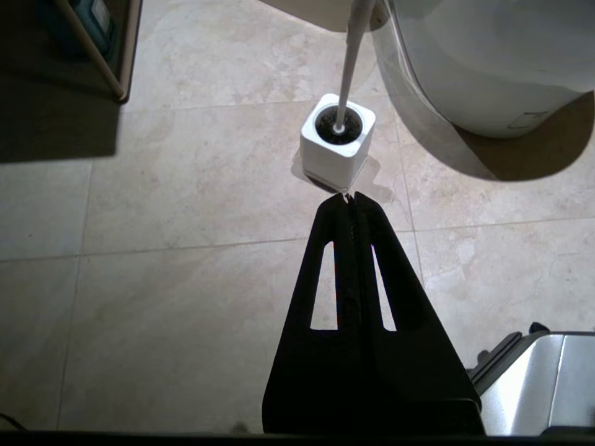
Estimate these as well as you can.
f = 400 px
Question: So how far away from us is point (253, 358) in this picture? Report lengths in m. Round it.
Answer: About 0.66m from the camera.

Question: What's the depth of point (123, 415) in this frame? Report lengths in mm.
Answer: Close to 639mm.

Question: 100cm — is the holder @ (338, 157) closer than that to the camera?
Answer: yes

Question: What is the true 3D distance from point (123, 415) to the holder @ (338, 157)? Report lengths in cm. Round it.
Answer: roughly 54cm

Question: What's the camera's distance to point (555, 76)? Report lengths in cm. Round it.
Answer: Around 56cm.

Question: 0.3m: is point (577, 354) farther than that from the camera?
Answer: yes

